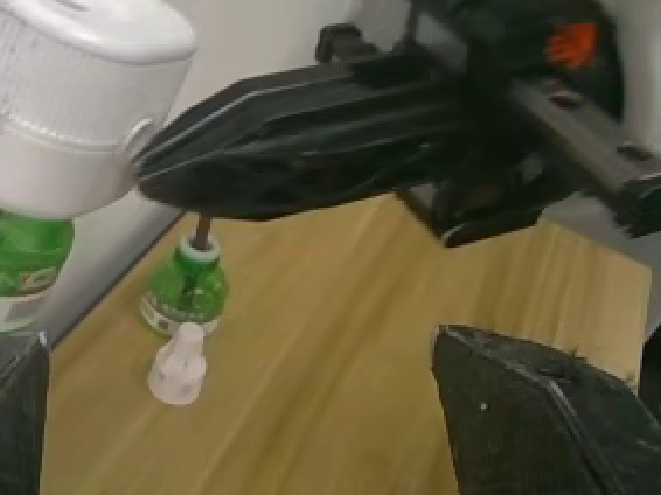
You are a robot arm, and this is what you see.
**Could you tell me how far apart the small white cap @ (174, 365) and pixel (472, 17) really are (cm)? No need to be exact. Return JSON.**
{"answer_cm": 27}

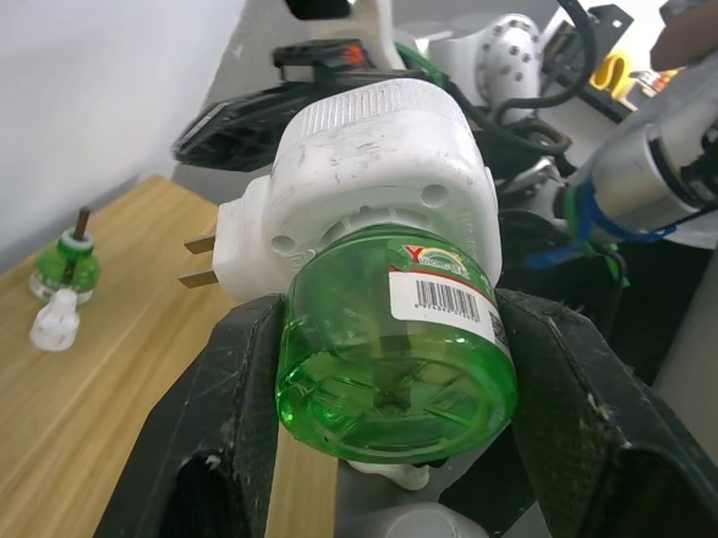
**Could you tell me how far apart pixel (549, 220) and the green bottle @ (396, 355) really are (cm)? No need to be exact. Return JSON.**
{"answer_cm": 29}

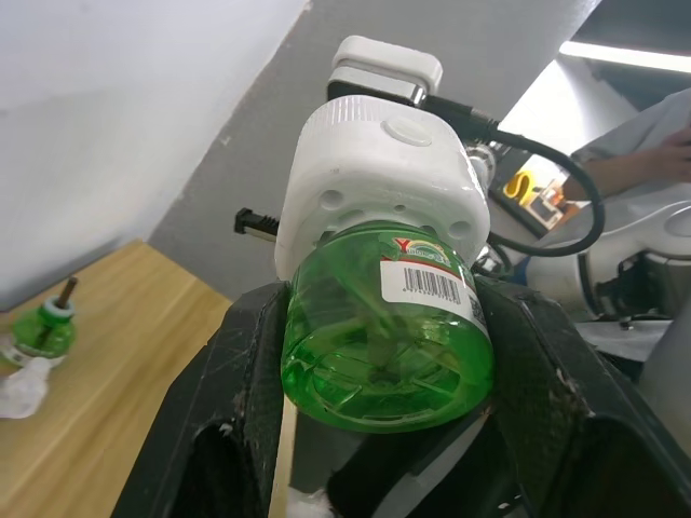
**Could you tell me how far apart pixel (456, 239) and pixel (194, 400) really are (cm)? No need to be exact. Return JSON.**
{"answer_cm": 7}

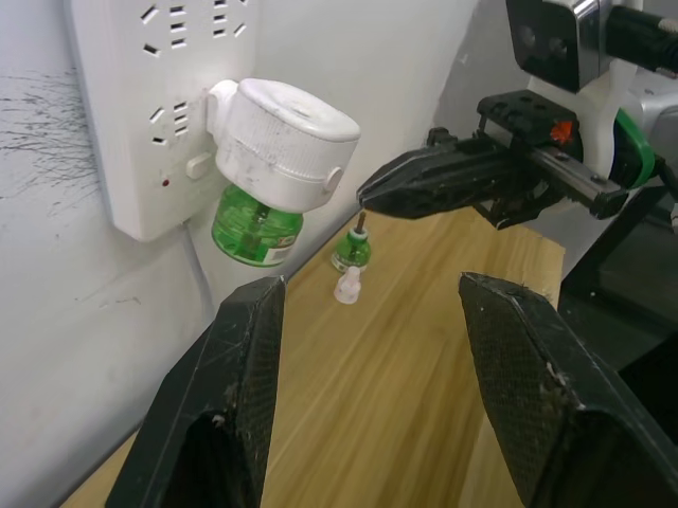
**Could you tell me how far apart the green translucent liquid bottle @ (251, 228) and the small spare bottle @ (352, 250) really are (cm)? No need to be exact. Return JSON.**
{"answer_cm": 27}

